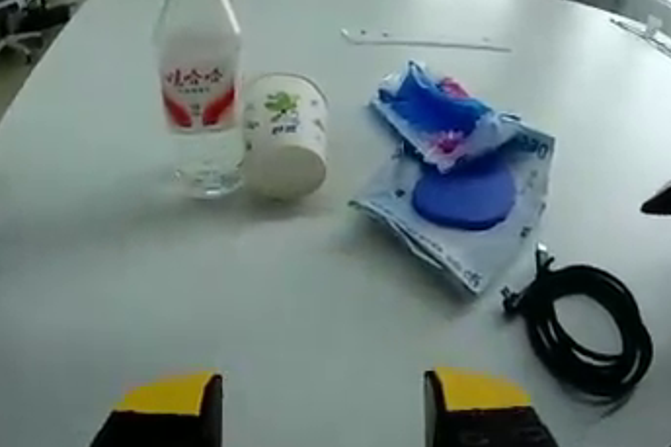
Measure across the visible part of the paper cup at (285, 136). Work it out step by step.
Real size ≈ 9.5 cm
Endpoints: (283, 200), (287, 75)
Apparent size = √((287 − 283)² + (200 − 75)²) = 125 px
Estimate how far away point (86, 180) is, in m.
0.293
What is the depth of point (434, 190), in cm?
30.5
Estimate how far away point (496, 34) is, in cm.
67.3
